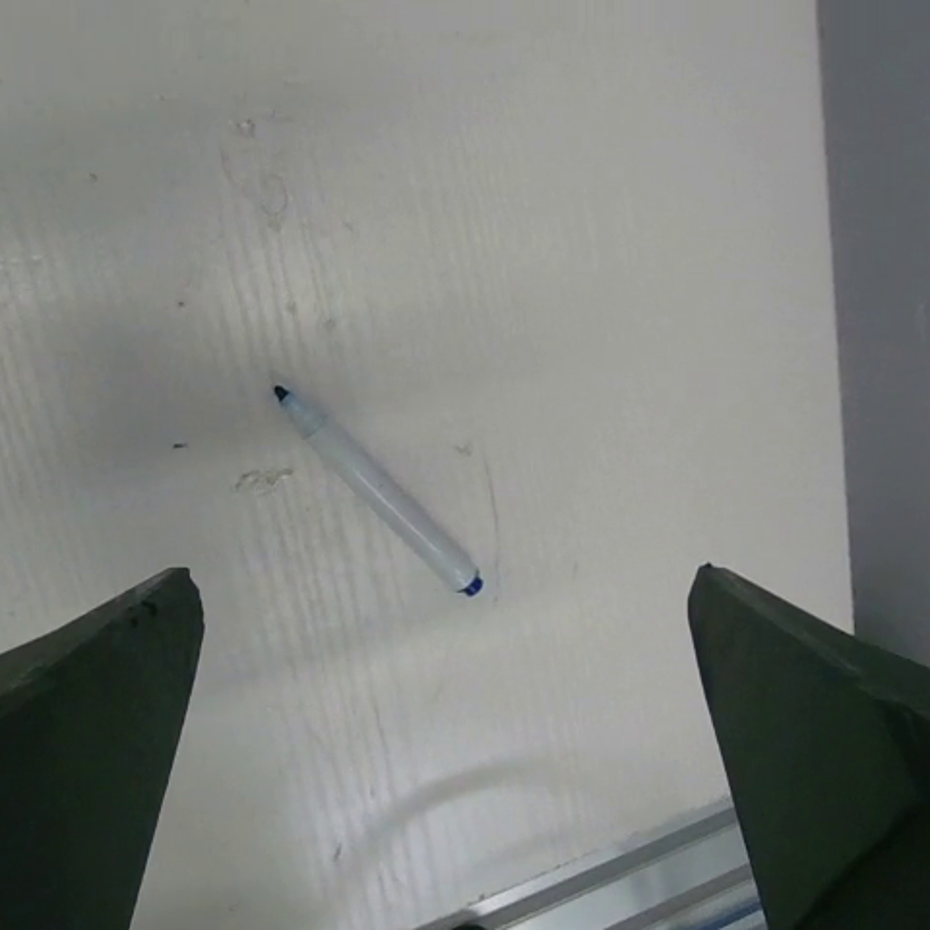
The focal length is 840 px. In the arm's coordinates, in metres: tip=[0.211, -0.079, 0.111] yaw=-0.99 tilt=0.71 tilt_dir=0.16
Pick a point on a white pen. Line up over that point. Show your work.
White pen: at (330, 440)
Going straight down, the gripper lands at: (337, 454)
Gap right in the picture ≈ -0.002 m
Gap up in the picture ≈ 0.004 m
Picture right, in the arm's axes = (cos(yaw), sin(yaw)) = (cos(-0.99), sin(-0.99)) = (0.549, -0.836)
Picture up, in the arm's axes = (-sin(yaw), cos(yaw)) = (0.836, 0.549)
Move = gap right * picture right + gap up * picture up = -0.002 * (0.549, -0.836) + 0.004 * (0.836, 0.549) = (0.002, 0.004) m
New position = tip + move = (0.211, -0.079) + (0.002, 0.004) = (0.213, -0.075) m
Distance to move = sqrt(0.002^2 + 0.004^2) = 0.004 m
Lined up already (within 0.02 m)? 0.004 < 0.02, so yes
